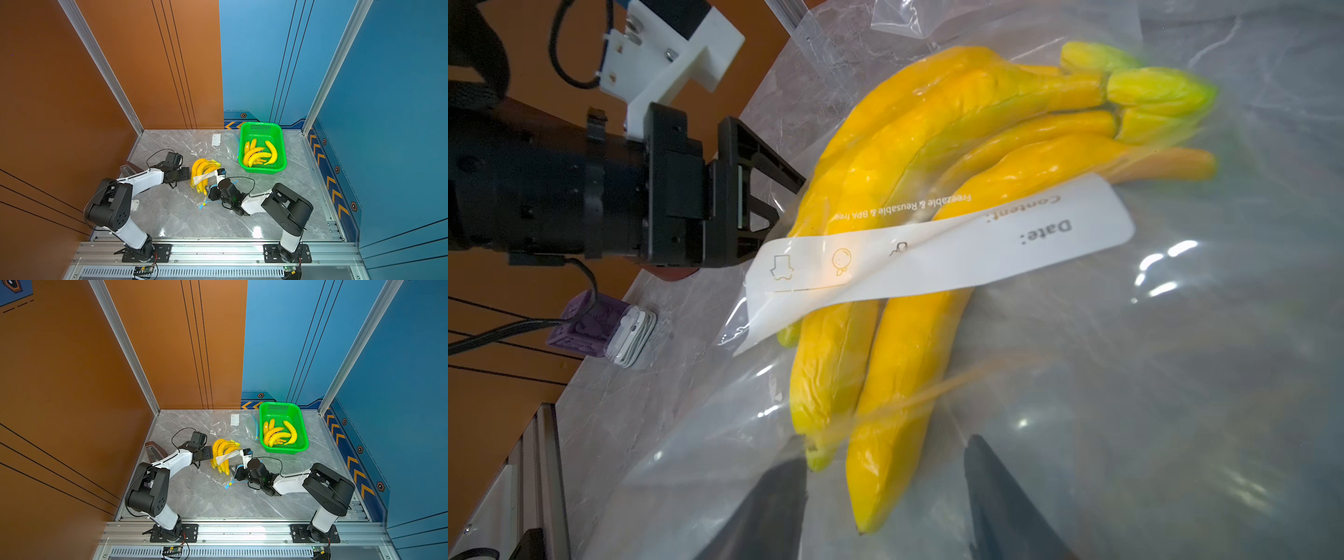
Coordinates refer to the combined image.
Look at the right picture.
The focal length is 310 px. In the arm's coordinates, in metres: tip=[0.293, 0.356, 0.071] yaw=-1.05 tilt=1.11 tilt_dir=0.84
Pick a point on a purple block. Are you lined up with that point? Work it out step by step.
Purple block: at (584, 325)
Where the gripper would land, going straight down: (958, 463)
Gap right in the picture ≈ -0.422 m
Gap up in the picture ≈ 0.134 m
Picture right, in the arm's axes = (cos(yaw), sin(yaw)) = (cos(-1.05), sin(-1.05)) = (0.498, -0.867)
Picture up, in the arm's axes = (-sin(yaw), cos(yaw)) = (0.867, 0.498)
Move = gap right × picture right + gap up × picture up = -0.422 × (0.498, -0.867) + 0.134 × (0.867, 0.498) = (-0.094, 0.433) m
Target = tip + move = (0.293, 0.356) + (-0.094, 0.433) = (0.199, 0.789) m
Distance to move = √((-0.094)² + 0.433²) = 0.443 m
Lined up (within 0.02 m)? 0.443 ≥ 0.02, so no
